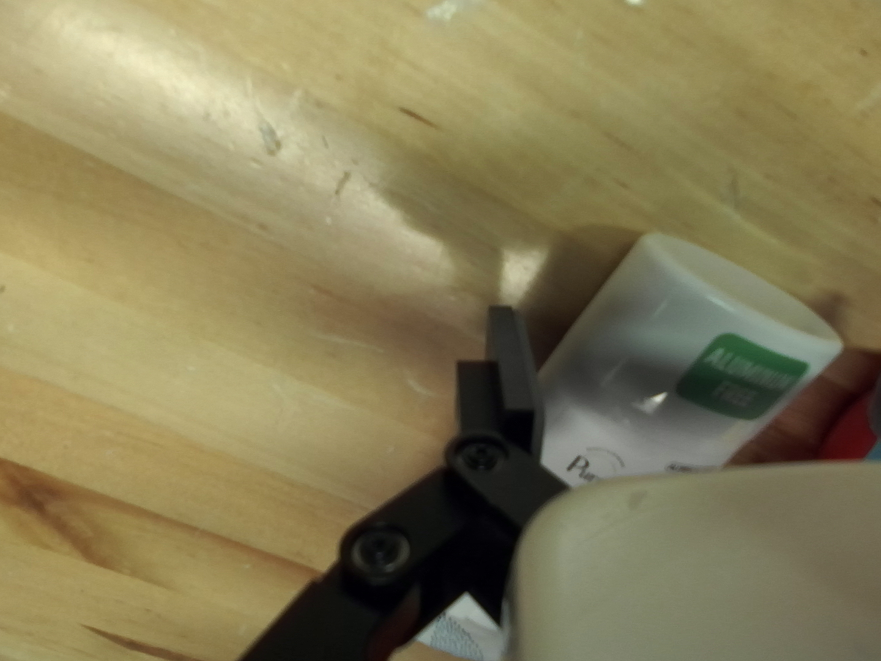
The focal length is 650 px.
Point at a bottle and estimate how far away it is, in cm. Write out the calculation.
Location: (696, 367)
Opposite edges: (582, 313), (746, 440)
Apparent size = sqrt((746 - 582)**2 + (440 - 313)**2) = 207 px
Physical size ~ 4.9 cm
Distance from the camera = focal length * physical size / apparent size = 650 * 4.9 / 207 = 15.4 cm
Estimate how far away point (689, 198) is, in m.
0.148
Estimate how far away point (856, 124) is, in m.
0.139
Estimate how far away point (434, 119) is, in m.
0.139
